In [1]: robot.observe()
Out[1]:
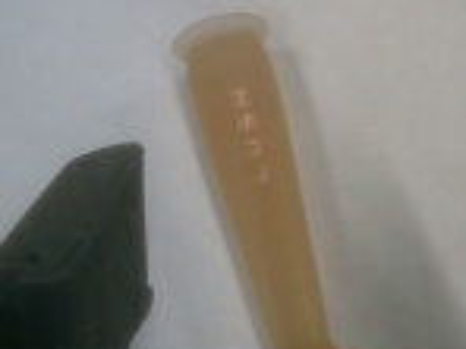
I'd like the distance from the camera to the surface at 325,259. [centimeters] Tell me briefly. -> 14.1cm.
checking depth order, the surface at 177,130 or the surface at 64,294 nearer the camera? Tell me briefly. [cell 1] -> That's the surface at 64,294.
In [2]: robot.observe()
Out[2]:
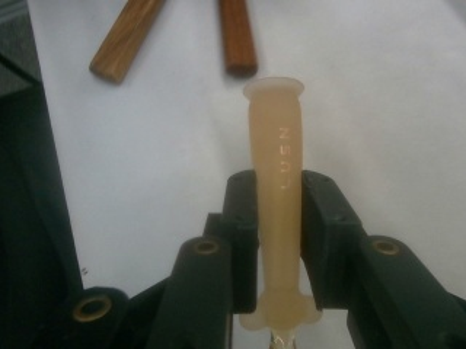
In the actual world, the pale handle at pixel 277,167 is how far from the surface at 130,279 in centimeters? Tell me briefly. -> 9.0cm
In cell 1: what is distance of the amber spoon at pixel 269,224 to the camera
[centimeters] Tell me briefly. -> Its depth is about 13.5cm.
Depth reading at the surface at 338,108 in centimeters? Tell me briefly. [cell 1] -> Depth: 14.9cm.
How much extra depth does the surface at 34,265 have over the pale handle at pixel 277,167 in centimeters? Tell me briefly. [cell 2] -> Just about 9.6cm.
